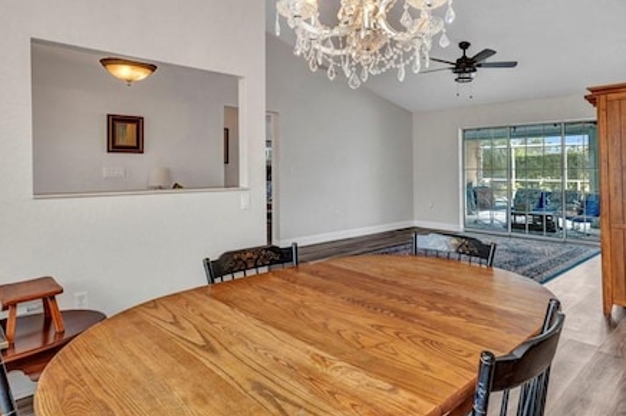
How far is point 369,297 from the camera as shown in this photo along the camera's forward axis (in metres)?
1.50

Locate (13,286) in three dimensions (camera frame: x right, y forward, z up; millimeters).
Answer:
(-1486, 2200, -380)

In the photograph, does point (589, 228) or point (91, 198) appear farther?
point (589, 228)

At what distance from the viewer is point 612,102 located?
3.10 m

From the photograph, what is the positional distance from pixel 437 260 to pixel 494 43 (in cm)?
396

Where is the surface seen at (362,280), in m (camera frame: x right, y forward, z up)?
(0.21, 1.72, -0.29)

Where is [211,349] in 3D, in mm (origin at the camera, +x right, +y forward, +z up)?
(-257, 1119, -361)

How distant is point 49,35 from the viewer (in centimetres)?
232

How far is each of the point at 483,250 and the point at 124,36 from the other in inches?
96.5

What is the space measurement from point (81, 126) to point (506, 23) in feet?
15.4

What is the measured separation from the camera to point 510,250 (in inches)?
230

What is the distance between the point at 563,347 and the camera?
2.74 metres

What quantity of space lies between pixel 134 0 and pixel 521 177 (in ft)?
21.7

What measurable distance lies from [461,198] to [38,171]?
6.52 meters

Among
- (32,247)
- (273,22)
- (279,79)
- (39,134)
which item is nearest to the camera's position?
(32,247)

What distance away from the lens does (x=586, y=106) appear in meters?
6.02

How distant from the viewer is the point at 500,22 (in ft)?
14.3

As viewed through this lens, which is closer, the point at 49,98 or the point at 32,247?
the point at 32,247

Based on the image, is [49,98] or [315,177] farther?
[315,177]

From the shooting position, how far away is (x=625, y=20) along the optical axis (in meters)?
4.01

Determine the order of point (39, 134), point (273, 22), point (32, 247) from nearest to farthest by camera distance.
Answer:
point (32, 247)
point (39, 134)
point (273, 22)

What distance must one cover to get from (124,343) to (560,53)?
5.74 m

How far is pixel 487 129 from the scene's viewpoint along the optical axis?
23.8 ft
